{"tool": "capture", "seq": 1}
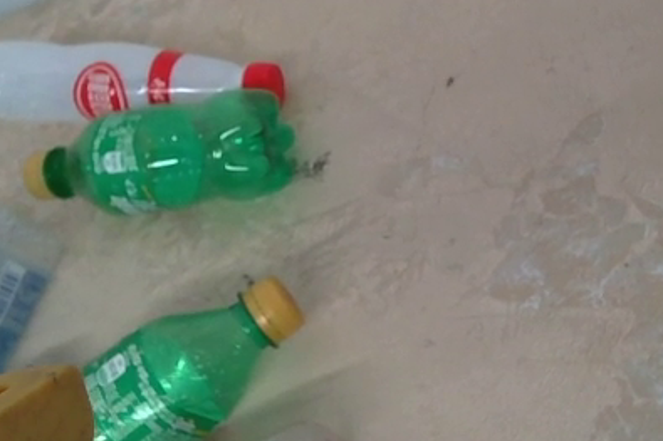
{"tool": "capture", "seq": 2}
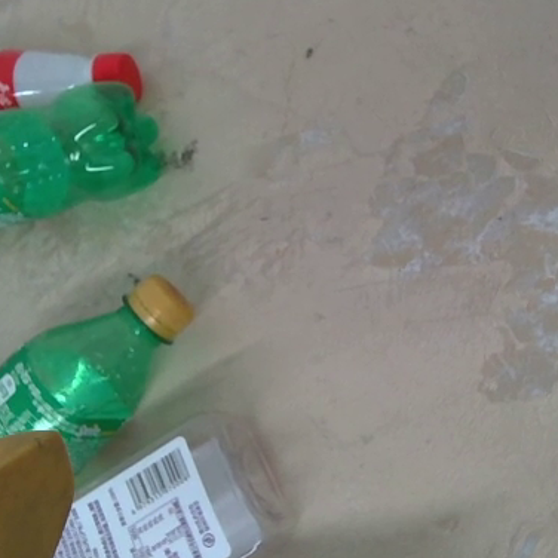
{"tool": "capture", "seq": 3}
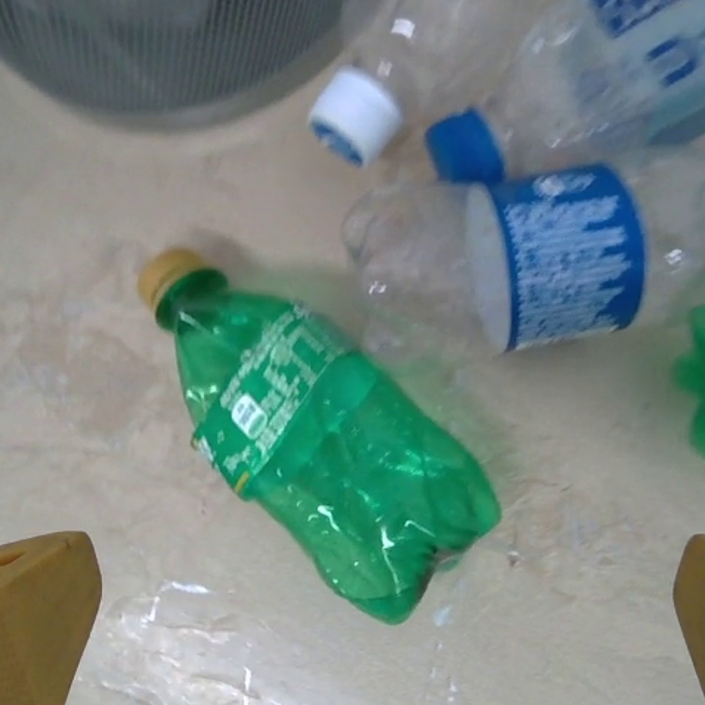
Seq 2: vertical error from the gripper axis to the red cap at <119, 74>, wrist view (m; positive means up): 0.012
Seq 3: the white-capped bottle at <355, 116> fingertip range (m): 0.164
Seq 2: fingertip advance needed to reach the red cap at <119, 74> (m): 0.274
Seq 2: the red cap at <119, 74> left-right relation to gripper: left
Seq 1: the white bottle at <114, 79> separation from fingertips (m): 0.370
